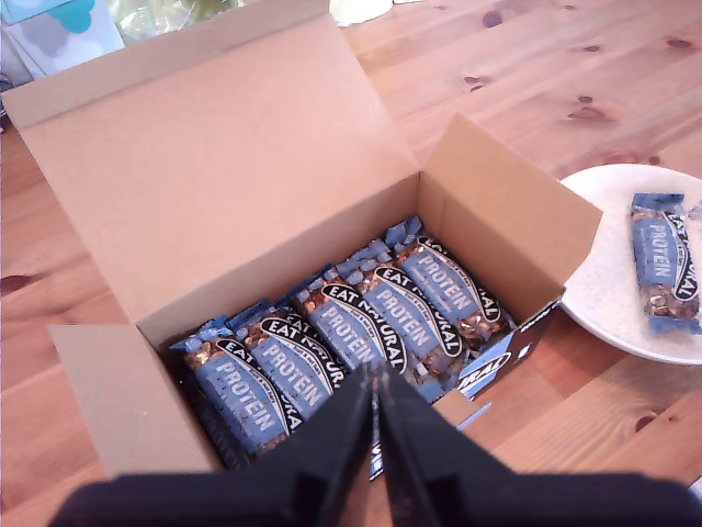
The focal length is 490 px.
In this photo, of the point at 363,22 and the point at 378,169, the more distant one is the point at 363,22.
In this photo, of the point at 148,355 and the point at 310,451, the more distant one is the point at 148,355.
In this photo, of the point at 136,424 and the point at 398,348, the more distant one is the point at 398,348.
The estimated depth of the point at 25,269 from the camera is 18 inches.
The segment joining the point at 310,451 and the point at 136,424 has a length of 8 inches.
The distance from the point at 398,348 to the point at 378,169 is 5 inches.
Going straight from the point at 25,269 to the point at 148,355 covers 9 inches.
